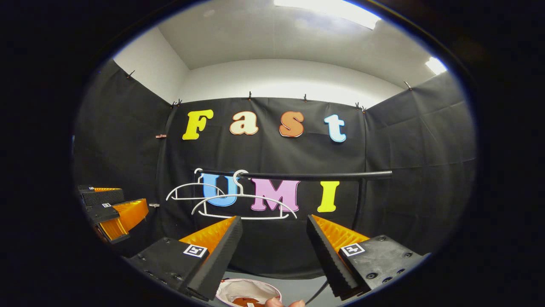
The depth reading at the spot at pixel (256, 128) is forty-two inches.
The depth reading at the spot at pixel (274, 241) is thirty-four inches.
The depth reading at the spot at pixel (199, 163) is thirty-eight inches.
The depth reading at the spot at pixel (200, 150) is thirty-nine inches.
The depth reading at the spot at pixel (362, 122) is forty-six inches.
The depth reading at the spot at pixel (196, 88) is fifty-nine inches.
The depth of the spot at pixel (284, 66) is sixty-nine inches.
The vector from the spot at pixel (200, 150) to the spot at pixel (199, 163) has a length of five inches.
